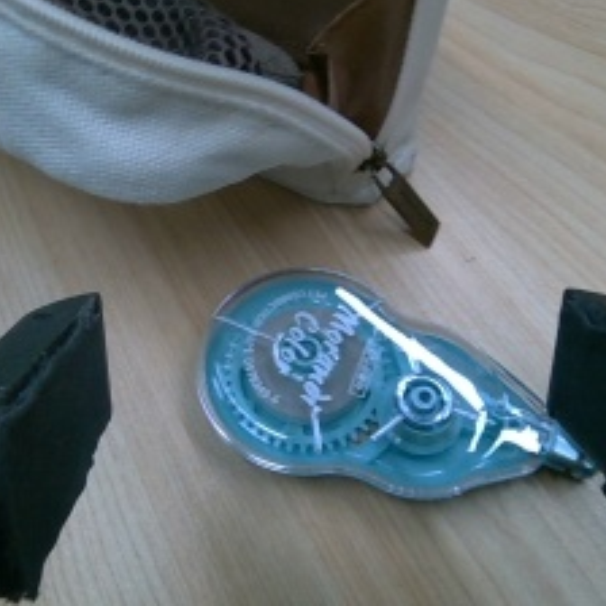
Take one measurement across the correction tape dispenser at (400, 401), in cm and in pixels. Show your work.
True size ~ 3.8 cm
Edge pixels: (384, 487), (416, 325)
Size in the image = sqrt((416 - 384)**2 + (487 - 325)**2) = 165 px
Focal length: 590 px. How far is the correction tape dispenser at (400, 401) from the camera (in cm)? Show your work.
Depth = focal length * true size / size in the image = 590 * 3.8 / 165 = 13.6 cm
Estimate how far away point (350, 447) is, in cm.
12.7
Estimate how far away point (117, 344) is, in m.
0.156
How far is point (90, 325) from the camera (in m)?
0.089
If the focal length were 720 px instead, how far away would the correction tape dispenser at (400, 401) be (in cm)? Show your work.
Depth = focal length * true size / size in the image = 720 * 3.8 / 165 = 16.6 cm
